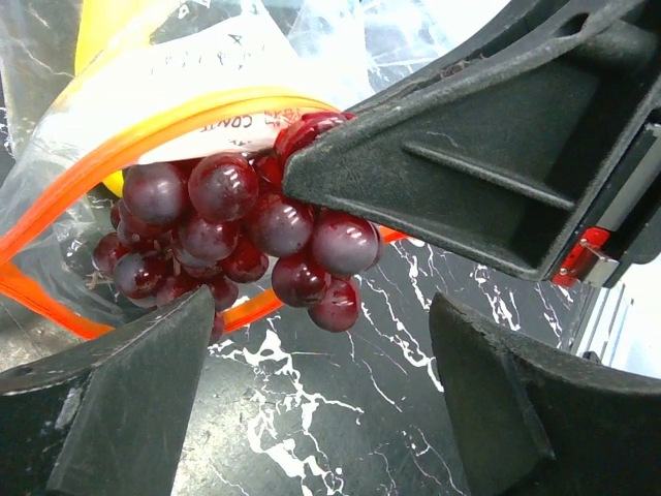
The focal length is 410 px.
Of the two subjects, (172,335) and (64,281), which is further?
(64,281)

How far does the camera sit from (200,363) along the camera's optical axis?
14.0 centimetres

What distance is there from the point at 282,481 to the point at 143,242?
0.179 m

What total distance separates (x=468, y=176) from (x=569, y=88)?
33mm

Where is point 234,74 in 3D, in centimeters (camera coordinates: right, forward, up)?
(-2.8, 12.6, 5.5)

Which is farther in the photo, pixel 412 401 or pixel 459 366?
pixel 412 401

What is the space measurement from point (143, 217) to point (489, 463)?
0.396ft

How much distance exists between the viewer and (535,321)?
467 millimetres

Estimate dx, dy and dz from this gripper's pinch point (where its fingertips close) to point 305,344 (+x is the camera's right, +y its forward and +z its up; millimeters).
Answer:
(-11, 135, -47)

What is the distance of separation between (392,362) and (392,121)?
254 millimetres

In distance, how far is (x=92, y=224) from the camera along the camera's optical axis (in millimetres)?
228

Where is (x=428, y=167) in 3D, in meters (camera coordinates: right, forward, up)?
(0.030, 0.115, 0.024)

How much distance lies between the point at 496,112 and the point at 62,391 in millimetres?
115

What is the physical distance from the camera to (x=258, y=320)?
27.0 centimetres

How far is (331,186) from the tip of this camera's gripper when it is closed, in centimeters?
5.0

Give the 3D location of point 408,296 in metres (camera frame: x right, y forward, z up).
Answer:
(0.075, 0.358, -0.040)

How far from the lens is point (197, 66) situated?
0.126 meters

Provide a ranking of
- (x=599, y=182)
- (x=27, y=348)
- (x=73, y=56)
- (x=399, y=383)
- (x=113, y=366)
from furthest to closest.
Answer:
(x=399, y=383) > (x=73, y=56) > (x=27, y=348) > (x=599, y=182) > (x=113, y=366)

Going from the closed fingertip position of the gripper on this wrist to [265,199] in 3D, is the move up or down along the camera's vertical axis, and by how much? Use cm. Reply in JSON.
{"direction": "up", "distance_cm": 3.5}

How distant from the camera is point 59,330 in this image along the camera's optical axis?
0.672ft

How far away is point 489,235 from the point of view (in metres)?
0.126

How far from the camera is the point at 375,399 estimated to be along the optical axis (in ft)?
1.001

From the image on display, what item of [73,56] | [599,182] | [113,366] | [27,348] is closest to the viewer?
[113,366]

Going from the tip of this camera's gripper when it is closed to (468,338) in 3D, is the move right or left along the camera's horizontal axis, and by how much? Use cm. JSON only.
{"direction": "right", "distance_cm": 4.1}

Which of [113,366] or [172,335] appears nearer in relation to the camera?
[113,366]

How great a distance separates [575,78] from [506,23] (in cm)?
3.0

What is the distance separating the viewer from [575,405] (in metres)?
0.064
